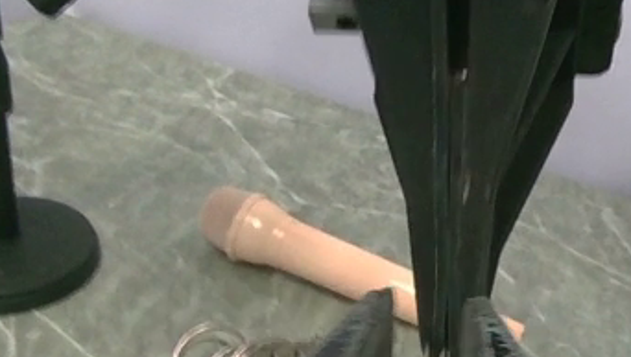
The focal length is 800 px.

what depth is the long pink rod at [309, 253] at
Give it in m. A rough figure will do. It's 0.55 m away.
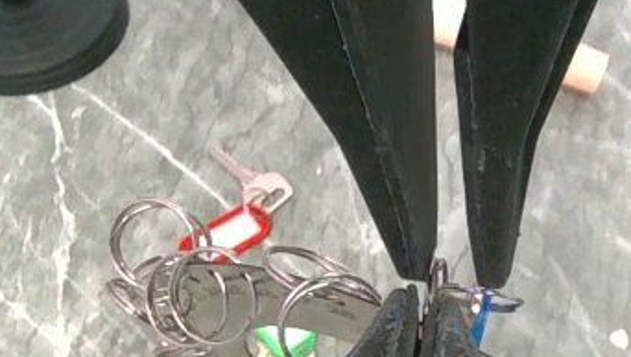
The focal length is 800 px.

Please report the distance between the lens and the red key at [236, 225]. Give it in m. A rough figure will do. It's roughly 0.42 m from the lens.
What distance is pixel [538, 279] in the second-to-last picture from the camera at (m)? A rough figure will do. Roughly 0.60 m from the viewpoint.
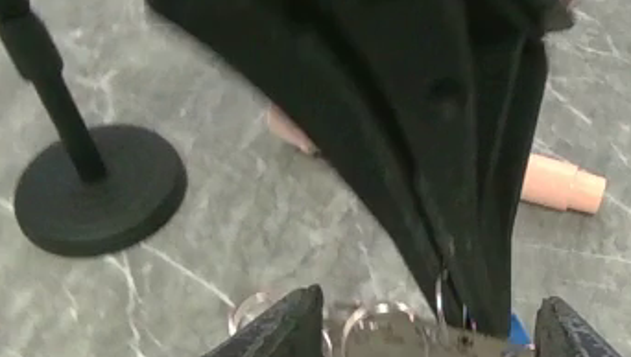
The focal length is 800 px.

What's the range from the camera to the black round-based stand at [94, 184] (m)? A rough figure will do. Its depth is about 0.56 m.
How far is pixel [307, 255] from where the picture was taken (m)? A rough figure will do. 0.52 m, roughly.
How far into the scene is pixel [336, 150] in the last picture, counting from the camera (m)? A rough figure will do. Estimated at 0.17 m.
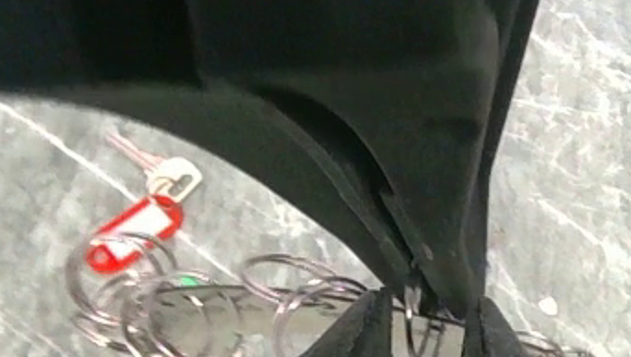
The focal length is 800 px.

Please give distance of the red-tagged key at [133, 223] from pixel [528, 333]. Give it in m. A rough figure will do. I get 0.20 m.
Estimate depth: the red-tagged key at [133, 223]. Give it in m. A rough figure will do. That's 0.40 m.
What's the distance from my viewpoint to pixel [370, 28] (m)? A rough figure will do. Roughly 0.06 m.
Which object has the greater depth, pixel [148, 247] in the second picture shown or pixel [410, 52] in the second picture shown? Pixel [148, 247] in the second picture shown lies farther out.
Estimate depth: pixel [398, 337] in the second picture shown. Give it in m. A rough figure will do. About 0.12 m.
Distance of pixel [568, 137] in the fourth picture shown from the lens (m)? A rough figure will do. Approximately 0.43 m.
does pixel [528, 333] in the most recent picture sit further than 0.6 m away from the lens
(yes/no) no
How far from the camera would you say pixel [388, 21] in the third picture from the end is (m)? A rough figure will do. Its depth is about 0.12 m.
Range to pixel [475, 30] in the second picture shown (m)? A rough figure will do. It's roughly 0.10 m from the lens.
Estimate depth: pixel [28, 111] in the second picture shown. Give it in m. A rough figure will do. Roughly 0.47 m.
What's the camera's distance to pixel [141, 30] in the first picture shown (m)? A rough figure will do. 0.93 m, roughly.
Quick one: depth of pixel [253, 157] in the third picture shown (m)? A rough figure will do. That's 0.58 m.
